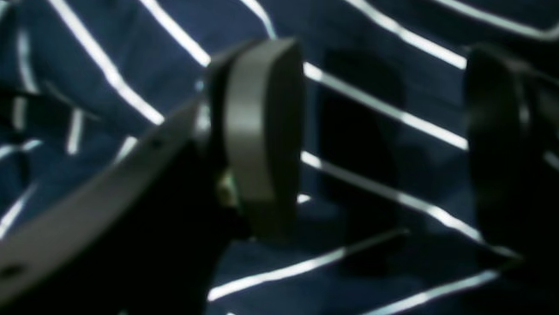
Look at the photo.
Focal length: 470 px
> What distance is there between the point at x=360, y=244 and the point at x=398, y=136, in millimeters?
Roughly 37 mm.
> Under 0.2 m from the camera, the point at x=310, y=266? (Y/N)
Y.
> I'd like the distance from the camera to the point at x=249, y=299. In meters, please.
Roughly 0.160 m.
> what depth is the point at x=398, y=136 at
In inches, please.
Roughly 5.8 in.
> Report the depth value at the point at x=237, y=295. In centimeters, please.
Roughly 16.1 cm.
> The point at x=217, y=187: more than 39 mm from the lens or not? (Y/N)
Y.
